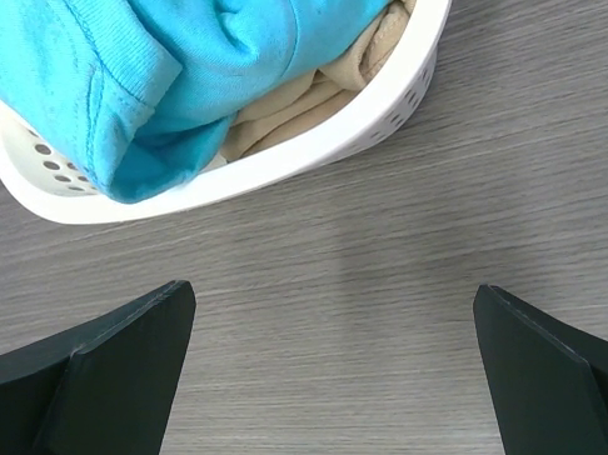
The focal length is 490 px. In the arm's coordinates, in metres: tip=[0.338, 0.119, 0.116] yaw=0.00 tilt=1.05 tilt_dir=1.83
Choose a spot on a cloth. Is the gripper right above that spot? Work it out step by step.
Cloth: at (130, 49)
Where the gripper would land: (419, 298)
Gap right in the image ≈ -0.042 m
Gap up in the image ≈ 0.069 m
Image right, in the arm's axes = (cos(yaw), sin(yaw)) = (cos(0.00), sin(0.00)) = (1.000, 0.000)
Image up, in the arm's axes = (-sin(yaw), cos(yaw)) = (0.000, 1.000)
Move = gap right * image right + gap up * image up = -0.042 * (1.000, 0.000) + 0.069 * (0.000, 1.000) = (-0.042, 0.069) m
New position = tip + move = (0.338, 0.119) + (-0.042, 0.069) = (0.296, 0.188) m
Distance to move = sqrt((-0.042)^2 + 0.069^2) = 0.081 m
Lined up (within 0.02 m)? 0.081 >= 0.02, so no
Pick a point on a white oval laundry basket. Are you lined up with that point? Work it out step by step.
White oval laundry basket: at (44, 183)
Where the gripper would land: (419, 298)
Gap right in the image ≈ -0.162 m
Gap up in the image ≈ 0.055 m
Image right, in the arm's axes = (cos(yaw), sin(yaw)) = (cos(0.00), sin(0.00)) = (1.000, 0.000)
Image up, in the arm's axes = (-sin(yaw), cos(yaw)) = (0.000, 1.000)
Move = gap right * image right + gap up * image up = -0.162 * (1.000, 0.000) + 0.055 * (0.000, 1.000) = (-0.162, 0.055) m
New position = tip + move = (0.338, 0.119) + (-0.162, 0.055) = (0.176, 0.174) m
Distance to move = sqrt((-0.162)^2 + 0.055^2) = 0.171 m
Lined up (within 0.02 m)? 0.171 >= 0.02, so no
